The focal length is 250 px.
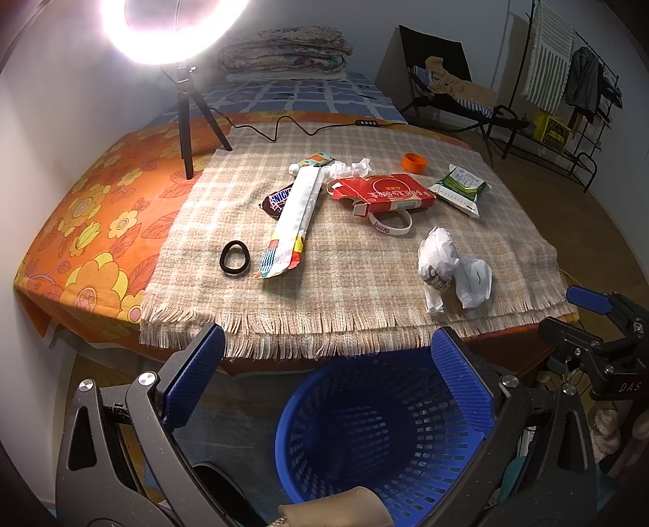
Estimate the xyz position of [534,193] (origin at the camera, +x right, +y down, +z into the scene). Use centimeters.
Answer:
(137.5, -41.0, 118.3)

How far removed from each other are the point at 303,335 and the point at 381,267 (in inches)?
4.82

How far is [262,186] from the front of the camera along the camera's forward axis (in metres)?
0.363

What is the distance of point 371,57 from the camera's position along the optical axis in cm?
139.4

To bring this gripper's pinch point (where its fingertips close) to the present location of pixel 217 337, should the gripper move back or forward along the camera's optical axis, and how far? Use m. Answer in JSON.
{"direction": "back", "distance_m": 0.030}

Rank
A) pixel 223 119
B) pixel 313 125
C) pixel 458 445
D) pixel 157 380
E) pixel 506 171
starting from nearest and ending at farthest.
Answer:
pixel 157 380 → pixel 458 445 → pixel 313 125 → pixel 223 119 → pixel 506 171

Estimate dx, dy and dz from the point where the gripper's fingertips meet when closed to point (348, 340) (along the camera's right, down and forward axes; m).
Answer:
(0.022, 0.046, 0.099)

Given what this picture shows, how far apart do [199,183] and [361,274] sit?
0.305 meters

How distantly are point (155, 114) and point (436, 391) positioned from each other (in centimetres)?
129.0

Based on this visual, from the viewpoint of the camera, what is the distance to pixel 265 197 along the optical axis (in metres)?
0.354

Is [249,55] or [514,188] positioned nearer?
[249,55]

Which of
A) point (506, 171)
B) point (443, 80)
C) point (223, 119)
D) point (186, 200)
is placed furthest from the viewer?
point (506, 171)

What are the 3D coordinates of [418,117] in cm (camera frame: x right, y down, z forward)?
(53.6, -80.0, 121.2)

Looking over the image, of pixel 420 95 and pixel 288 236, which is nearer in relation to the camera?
pixel 288 236

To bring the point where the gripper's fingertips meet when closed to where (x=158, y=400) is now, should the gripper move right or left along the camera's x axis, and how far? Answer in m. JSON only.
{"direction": "left", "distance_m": 0.054}

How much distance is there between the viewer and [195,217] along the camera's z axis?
1.040 ft

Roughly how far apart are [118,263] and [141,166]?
306 mm

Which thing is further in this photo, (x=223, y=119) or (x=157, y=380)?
(x=223, y=119)

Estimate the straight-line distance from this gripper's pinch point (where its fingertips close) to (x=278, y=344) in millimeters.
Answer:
115

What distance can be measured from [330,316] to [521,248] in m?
0.358

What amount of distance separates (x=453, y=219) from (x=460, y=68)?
66.82 inches

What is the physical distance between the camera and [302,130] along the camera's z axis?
0.517 metres

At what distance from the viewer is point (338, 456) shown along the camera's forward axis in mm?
371

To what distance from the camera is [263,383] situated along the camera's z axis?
46.4 centimetres

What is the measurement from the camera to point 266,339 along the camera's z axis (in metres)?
0.225

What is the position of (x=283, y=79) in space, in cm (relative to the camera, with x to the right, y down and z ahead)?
(-22.7, -96.1, 110.3)

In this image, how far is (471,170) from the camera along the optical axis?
50.1 centimetres
